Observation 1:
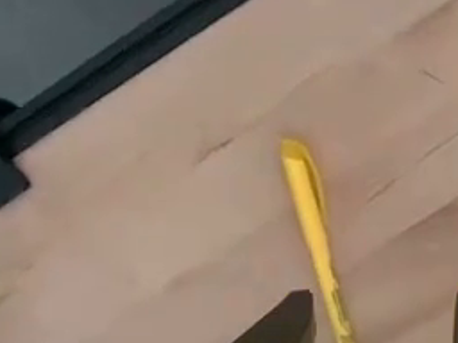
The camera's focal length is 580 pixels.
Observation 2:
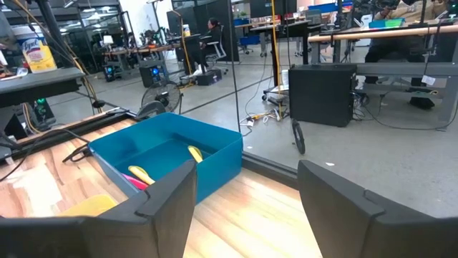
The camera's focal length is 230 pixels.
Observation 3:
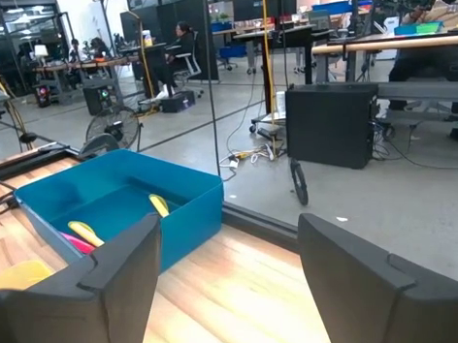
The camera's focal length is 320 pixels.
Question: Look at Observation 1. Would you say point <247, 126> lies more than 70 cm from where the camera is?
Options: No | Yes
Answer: No

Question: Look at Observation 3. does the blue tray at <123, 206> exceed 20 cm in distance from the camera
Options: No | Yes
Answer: Yes

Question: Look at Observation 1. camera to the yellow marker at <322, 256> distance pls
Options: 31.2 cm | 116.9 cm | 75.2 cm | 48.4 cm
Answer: 31.2 cm

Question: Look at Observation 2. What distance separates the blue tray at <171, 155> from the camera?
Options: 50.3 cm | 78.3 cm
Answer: 50.3 cm

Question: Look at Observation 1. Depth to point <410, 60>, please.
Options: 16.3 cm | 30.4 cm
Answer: 30.4 cm

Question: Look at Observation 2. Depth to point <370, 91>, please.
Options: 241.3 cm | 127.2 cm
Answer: 241.3 cm

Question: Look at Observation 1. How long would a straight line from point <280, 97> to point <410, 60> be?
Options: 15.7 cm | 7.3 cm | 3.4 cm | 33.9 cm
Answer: 7.3 cm

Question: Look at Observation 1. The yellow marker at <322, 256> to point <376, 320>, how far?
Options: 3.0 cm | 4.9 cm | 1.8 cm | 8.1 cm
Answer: 4.9 cm

